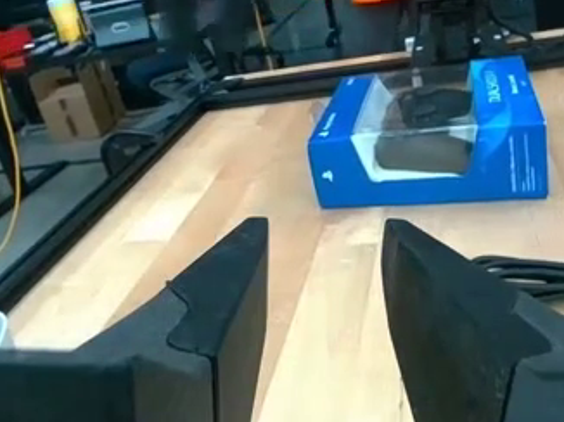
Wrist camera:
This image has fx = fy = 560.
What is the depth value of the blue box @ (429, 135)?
I'd say 0.441 metres.
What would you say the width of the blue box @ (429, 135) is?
About 0.178 metres.
